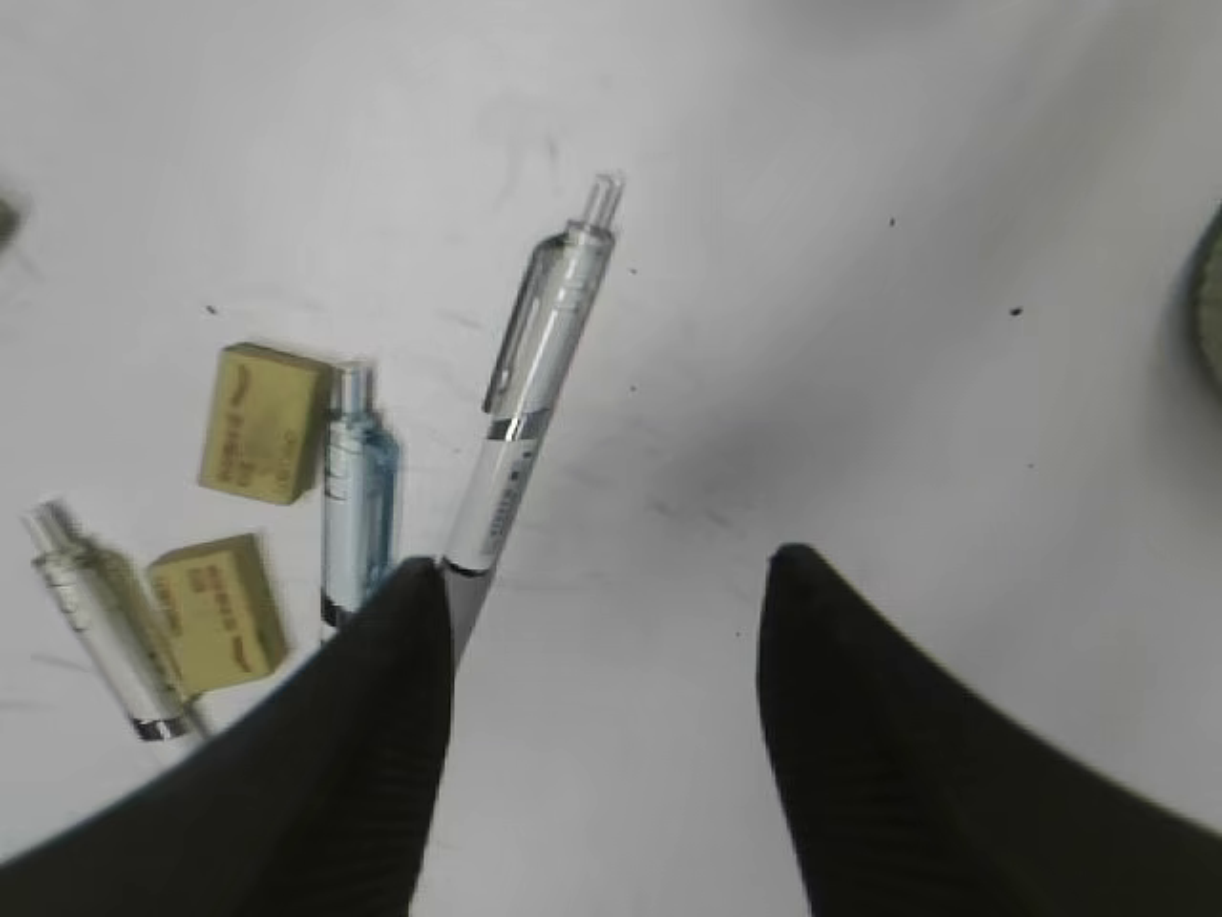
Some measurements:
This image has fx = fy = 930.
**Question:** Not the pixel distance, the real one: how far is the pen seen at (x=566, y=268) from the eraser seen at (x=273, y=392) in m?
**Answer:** 0.068 metres

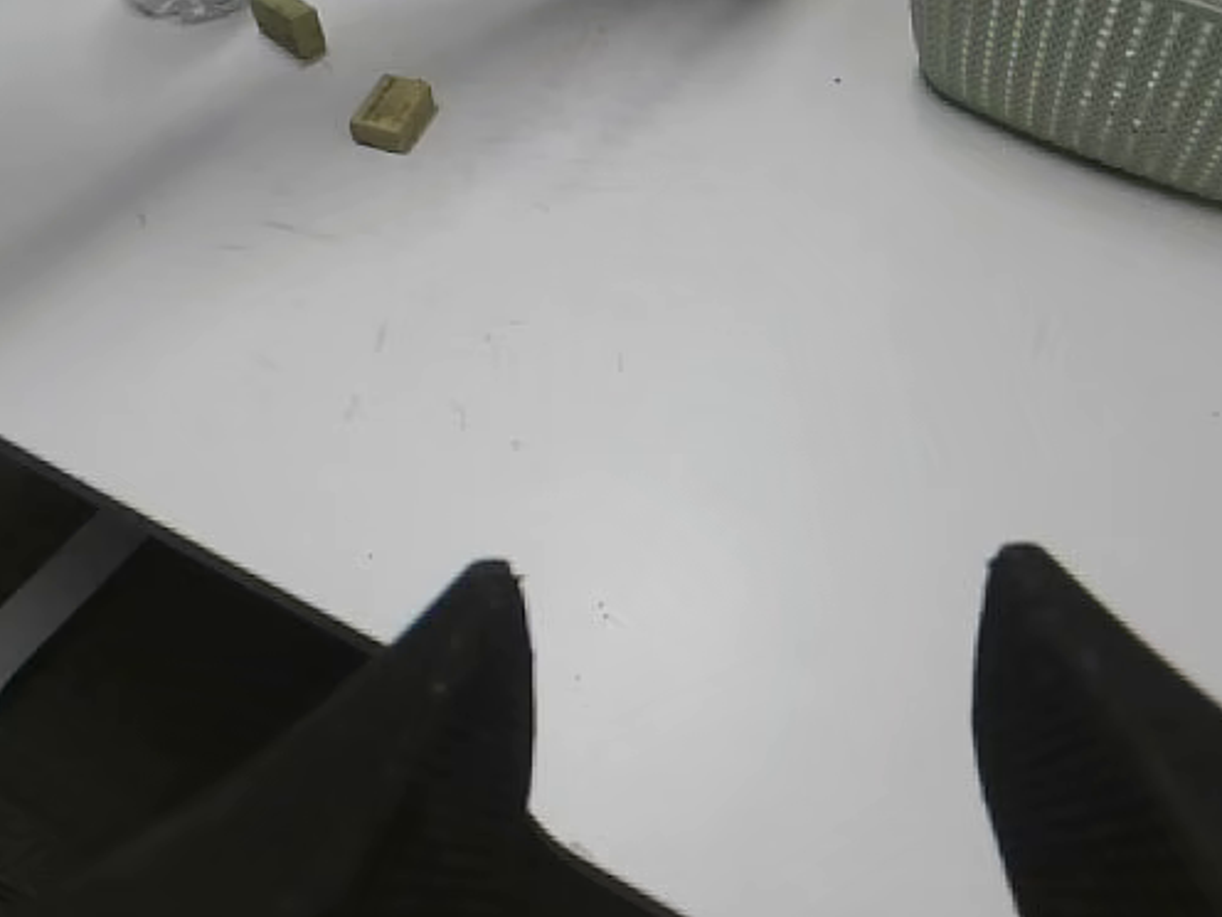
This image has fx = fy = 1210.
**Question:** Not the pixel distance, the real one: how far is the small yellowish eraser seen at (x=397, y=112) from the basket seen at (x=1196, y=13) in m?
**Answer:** 0.302 metres

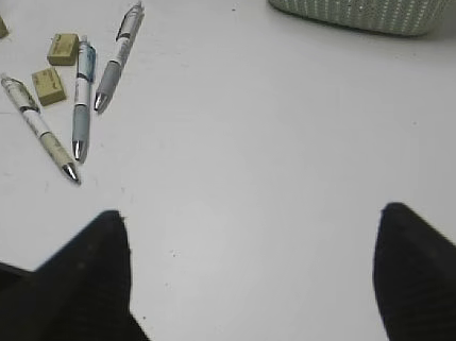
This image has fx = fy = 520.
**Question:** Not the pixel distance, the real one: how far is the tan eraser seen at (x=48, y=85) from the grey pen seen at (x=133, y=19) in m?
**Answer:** 0.109 metres

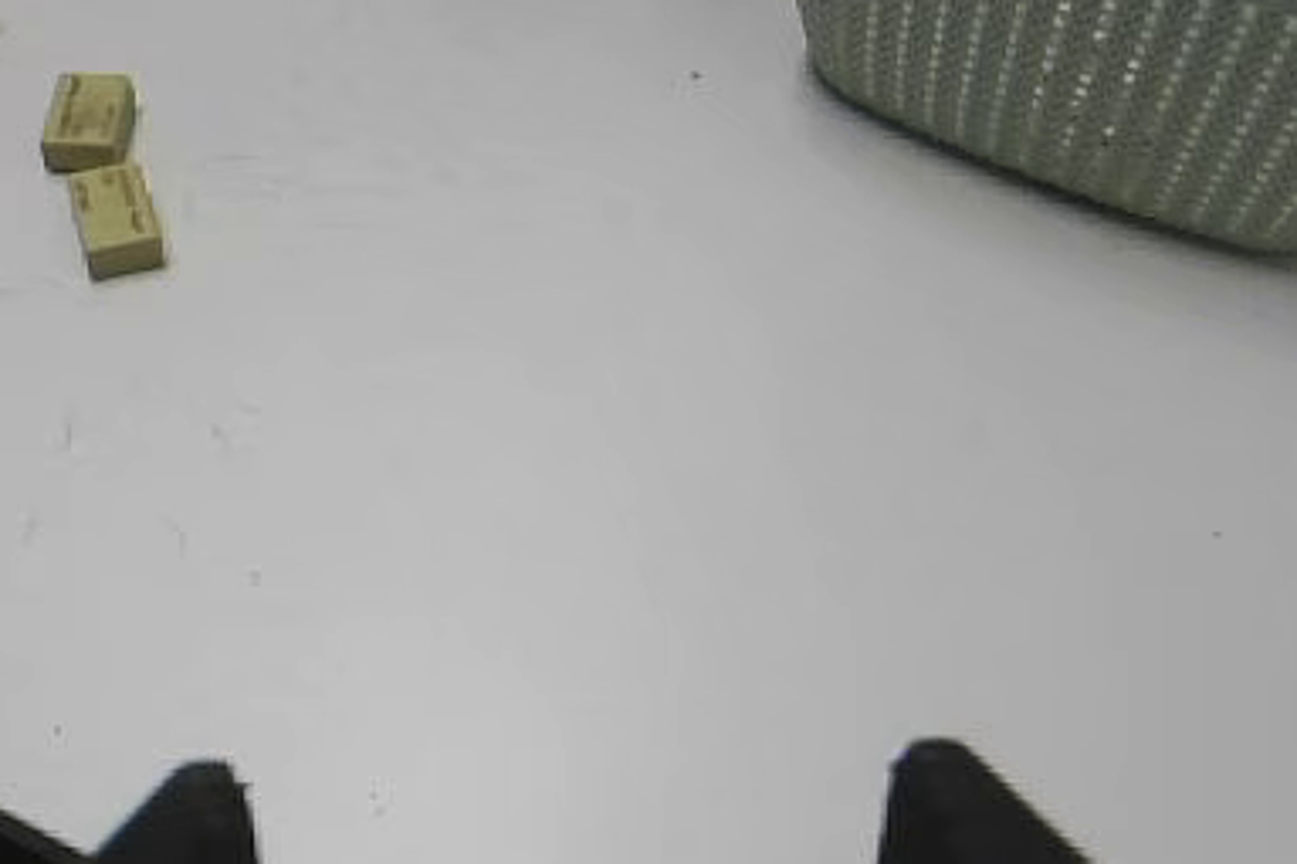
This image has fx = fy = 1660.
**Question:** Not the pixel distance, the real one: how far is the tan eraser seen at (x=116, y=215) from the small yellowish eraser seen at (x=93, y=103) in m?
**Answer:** 0.048 metres

